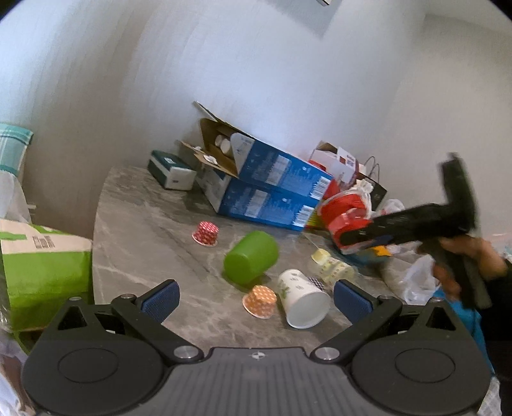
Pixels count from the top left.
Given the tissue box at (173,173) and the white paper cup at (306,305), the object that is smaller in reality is the white paper cup.
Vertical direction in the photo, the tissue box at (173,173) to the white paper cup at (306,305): down.
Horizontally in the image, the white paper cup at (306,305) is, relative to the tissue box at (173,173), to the right.
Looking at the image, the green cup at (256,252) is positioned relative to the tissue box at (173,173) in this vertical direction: down.
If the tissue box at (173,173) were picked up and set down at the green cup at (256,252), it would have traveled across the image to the right.
